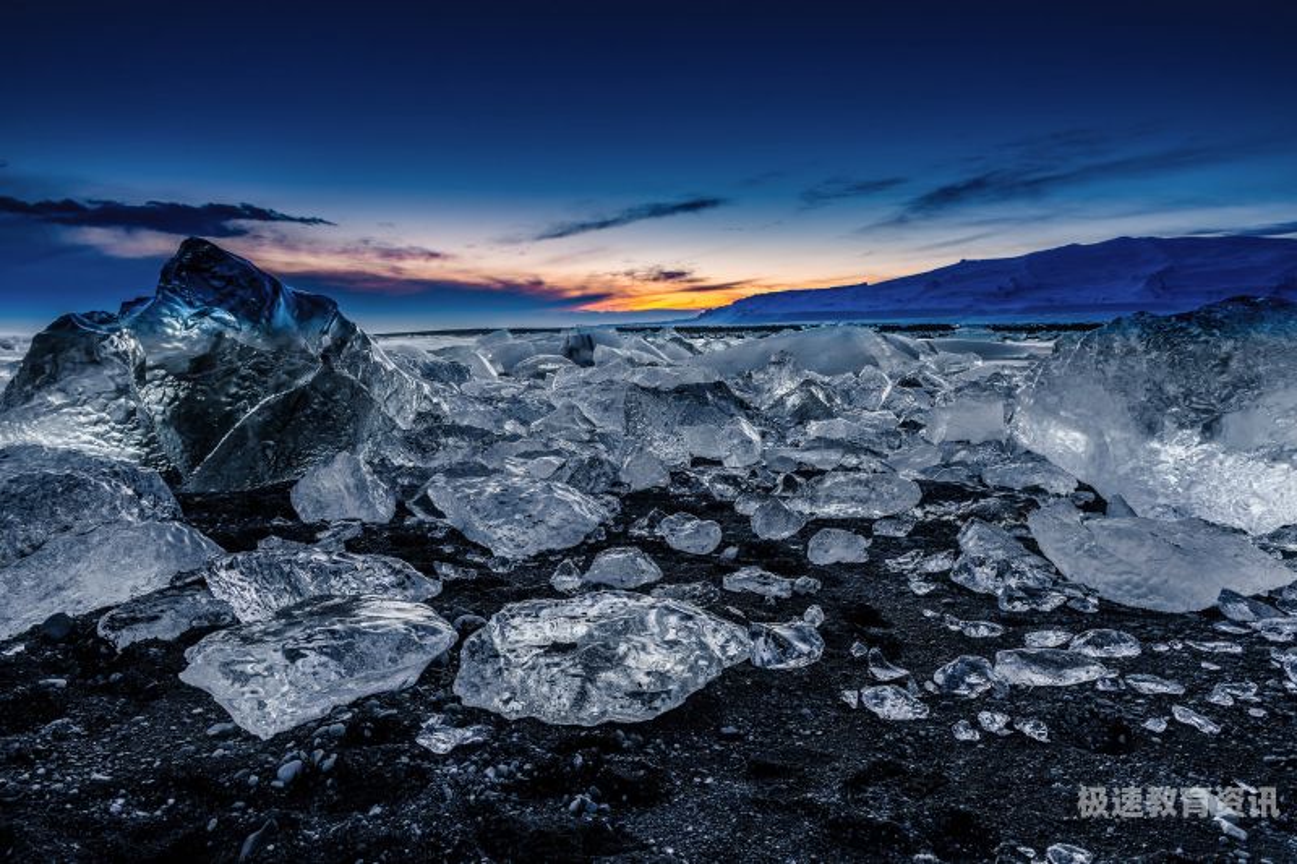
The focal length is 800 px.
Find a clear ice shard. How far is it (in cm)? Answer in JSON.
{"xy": [594, 657], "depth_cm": 131.5}
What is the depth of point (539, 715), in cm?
125.1
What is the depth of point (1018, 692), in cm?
132.4
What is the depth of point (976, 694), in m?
1.320
